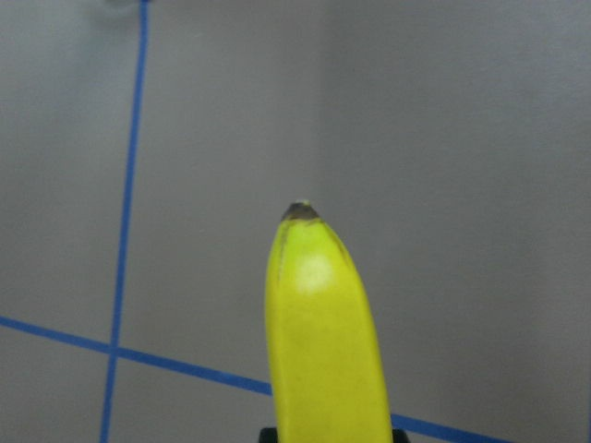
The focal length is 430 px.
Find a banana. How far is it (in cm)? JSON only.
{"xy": [325, 362], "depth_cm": 12.6}
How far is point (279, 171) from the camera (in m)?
0.376
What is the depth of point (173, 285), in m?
0.406
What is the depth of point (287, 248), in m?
0.140
